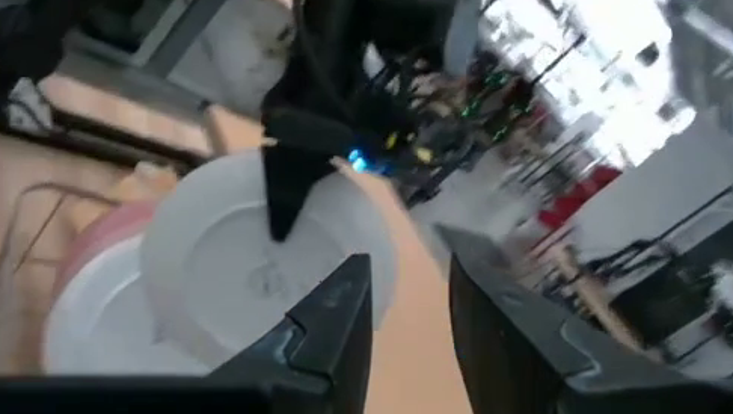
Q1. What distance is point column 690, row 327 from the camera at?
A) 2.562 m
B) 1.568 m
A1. A)

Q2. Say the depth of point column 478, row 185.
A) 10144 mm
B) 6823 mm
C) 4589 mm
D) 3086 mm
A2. C)

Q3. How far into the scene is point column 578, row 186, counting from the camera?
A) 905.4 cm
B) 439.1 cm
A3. B)

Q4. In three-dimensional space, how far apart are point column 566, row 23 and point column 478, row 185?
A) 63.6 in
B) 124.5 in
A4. A)

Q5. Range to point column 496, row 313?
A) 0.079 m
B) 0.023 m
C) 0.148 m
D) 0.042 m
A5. A)

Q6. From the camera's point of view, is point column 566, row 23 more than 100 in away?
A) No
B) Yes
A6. B)

